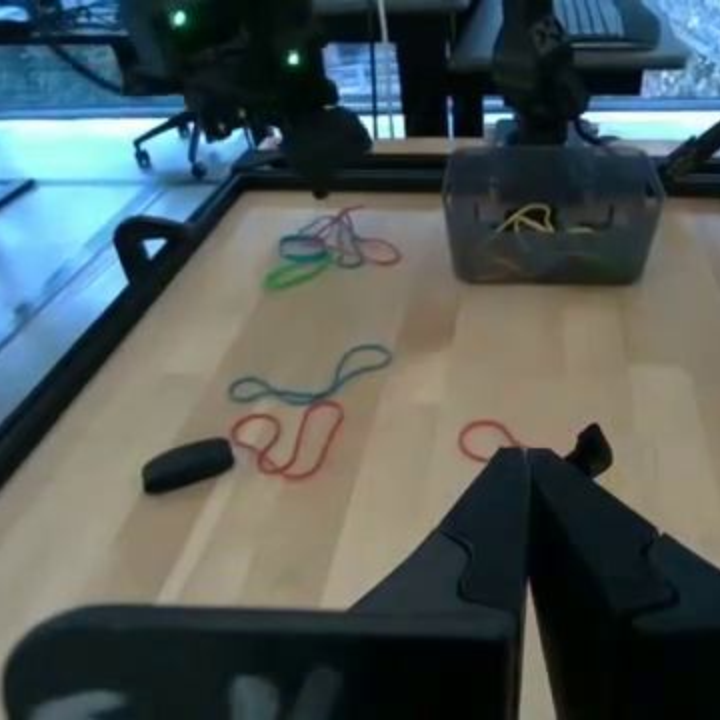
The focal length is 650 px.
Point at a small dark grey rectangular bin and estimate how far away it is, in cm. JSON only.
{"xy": [585, 193], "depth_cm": 67.1}
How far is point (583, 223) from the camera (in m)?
0.688
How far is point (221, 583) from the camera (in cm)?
37.2
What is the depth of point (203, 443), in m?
0.438
